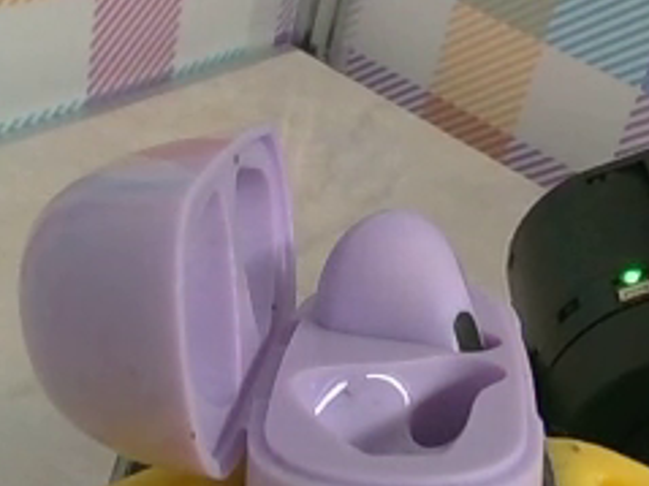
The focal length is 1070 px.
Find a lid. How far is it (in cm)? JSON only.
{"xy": [158, 267], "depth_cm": 6.6}
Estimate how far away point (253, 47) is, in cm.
93.3
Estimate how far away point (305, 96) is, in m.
0.848
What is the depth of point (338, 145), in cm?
78.9
